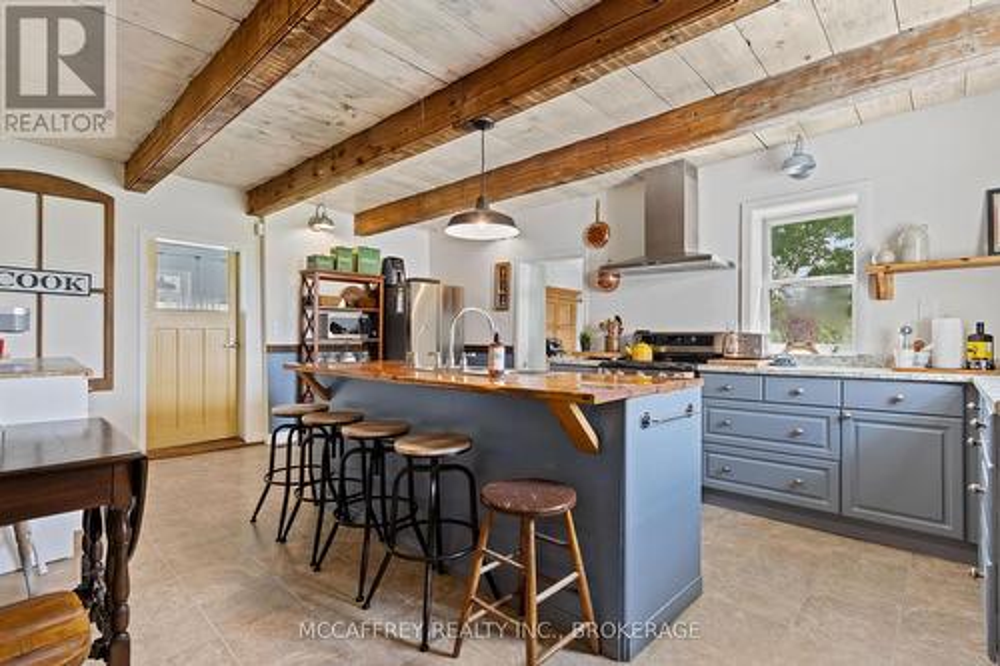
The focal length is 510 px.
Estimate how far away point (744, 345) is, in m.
3.896
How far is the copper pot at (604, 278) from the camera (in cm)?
477.3
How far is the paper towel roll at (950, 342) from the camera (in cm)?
303.3
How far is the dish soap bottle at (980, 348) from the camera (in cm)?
293.0
